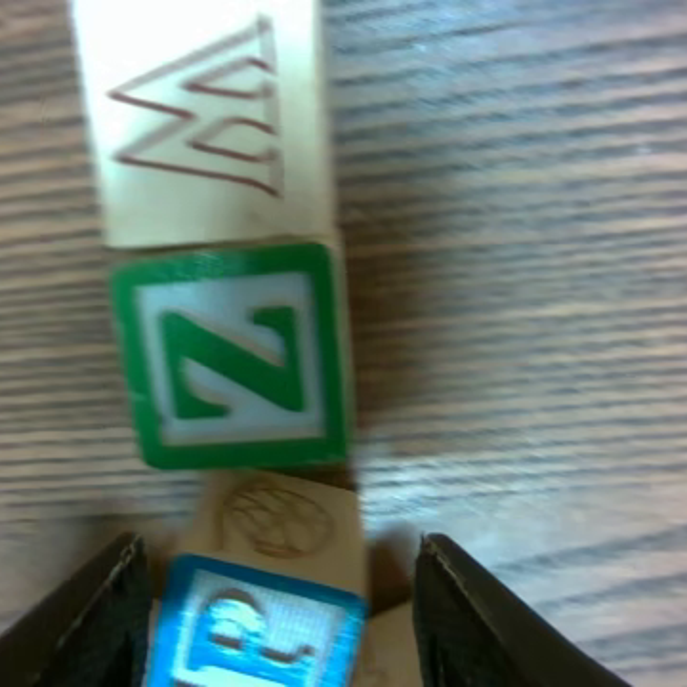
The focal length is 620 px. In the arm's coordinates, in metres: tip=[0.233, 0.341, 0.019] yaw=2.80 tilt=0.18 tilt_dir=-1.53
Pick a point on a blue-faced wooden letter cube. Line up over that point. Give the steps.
Blue-faced wooden letter cube: at (260, 619)
Where the gripper would land: (277, 568)
Offset right in the image ≈ -0.002 m
Offset up in the image ≈ -0.005 m
Image right, in the arm's axes = (cos(yaw), sin(yaw)) = (cos(2.80), sin(2.80)) = (-0.942, 0.335)
Image up, in the arm's axes = (-sin(yaw), cos(yaw)) = (-0.335, -0.942)
Move = offset right × image right + offset up × image up = -0.002 × (-0.942, 0.335) + (-0.005) × (-0.335, -0.942) = (0.004, 0.004) m
New position = tip + move = (0.233, 0.341) + (0.004, 0.004) = (0.237, 0.345) m
Length of the move = √(0.004² + 0.004²) = 0.006 m
Lined up to begin with (within 0.02 m)? 0.006 < 0.02, so yes
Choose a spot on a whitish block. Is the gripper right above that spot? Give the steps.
Whitish block: at (201, 67)
Where the gripper would land: (277, 568)
Offset right in the image ≈ -0.009 m
Offset up in the image ≈ 0.070 m
Image right, in the arm's axes = (cos(yaw), sin(yaw)) = (cos(2.80), sin(2.80)) = (-0.942, 0.335)
Image up, in the arm's axes = (-sin(yaw), cos(yaw)) = (-0.335, -0.942)
Move = offset right × image right + offset up × image up = -0.009 × (-0.942, 0.335) + 0.070 × (-0.335, -0.942) = (-0.015, -0.069) m
New position = tip + move = (0.233, 0.341) + (-0.015, -0.069) = (0.218, 0.272) m
Length of the move = √((-0.015)² + (-0.069)²) = 0.071 m
Lined up (within 0.02 m)? 0.071 ≥ 0.02, so no
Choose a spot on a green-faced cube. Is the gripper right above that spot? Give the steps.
Green-faced cube: at (228, 313)
Where the gripper would land: (277, 568)
Offset right in the image ≈ -0.006 m
Offset up in the image ≈ 0.040 m
Image right, in the arm's axes = (cos(yaw), sin(yaw)) = (cos(2.80), sin(2.80)) = (-0.942, 0.335)
Image up, in the arm's axes = (-sin(yaw), cos(yaw)) = (-0.335, -0.942)
Move = offset right × image right + offset up × image up = -0.006 × (-0.942, 0.335) + 0.040 × (-0.335, -0.942) = (-0.008, -0.040) m
New position = tip + move = (0.233, 0.341) + (-0.008, -0.040) = (0.225, 0.301) m
Length of the move = √((-0.008)² + (-0.040)²) = 0.041 m
Lined up (within 0.02 m)? 0.041 ≥ 0.02, so no
